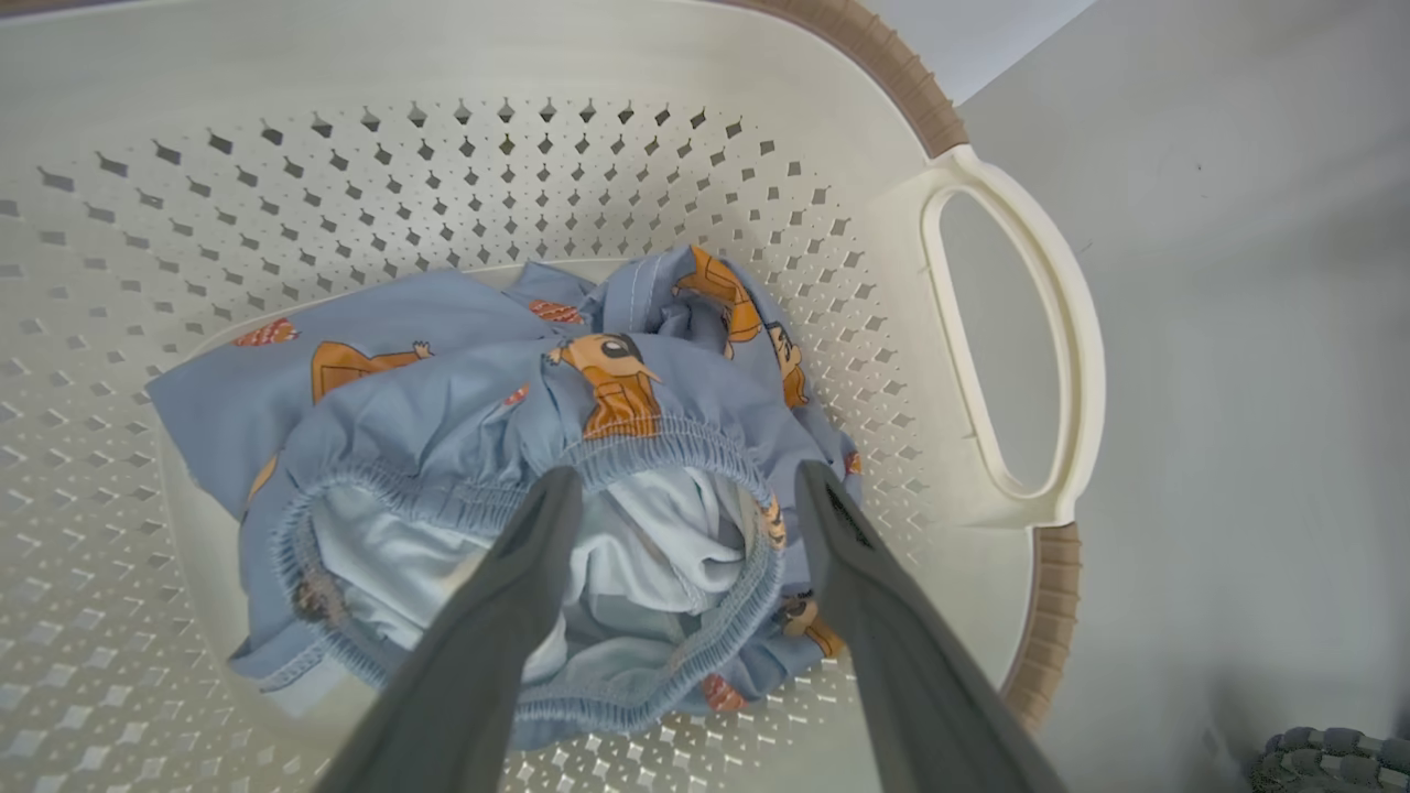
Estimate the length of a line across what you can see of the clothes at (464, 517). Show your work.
Actual span ≈ 19.8 cm
Endpoints: (239, 568), (843, 432)
Span in pixels = sqrt((843 - 239)^2 + (568 - 432)^2) = 619 px
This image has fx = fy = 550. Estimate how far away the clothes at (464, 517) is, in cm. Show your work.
Distance from the camera = focal length * actual span / span in pixels = 550 * 19.8 / 619 = 17.6 cm
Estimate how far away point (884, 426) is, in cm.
19.3
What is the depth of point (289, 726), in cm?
17.2
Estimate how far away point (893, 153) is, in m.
0.153
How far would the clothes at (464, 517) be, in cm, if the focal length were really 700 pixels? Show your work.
Distance from the camera = focal length * actual span / span in pixels = 700 * 19.8 / 619 = 22.4 cm
